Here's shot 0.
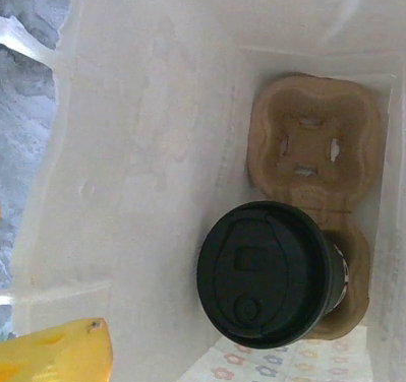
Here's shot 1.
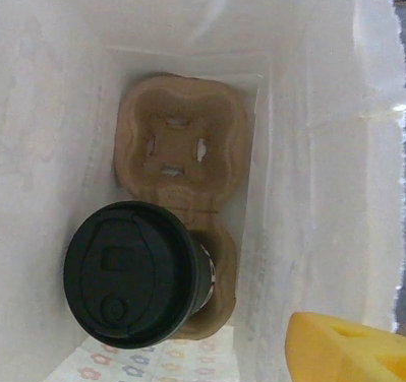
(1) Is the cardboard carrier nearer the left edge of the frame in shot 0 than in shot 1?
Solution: no
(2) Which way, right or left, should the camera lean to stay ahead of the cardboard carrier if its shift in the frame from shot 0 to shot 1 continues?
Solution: left
